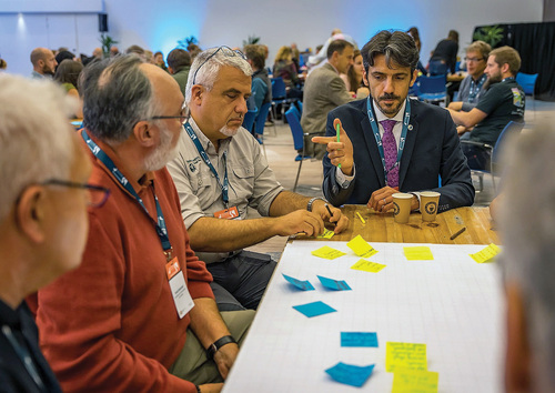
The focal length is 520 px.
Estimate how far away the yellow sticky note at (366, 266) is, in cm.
167.7
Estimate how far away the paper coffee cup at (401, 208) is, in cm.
208.4
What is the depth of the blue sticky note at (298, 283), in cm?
153.6
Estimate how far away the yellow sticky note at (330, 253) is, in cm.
180.1
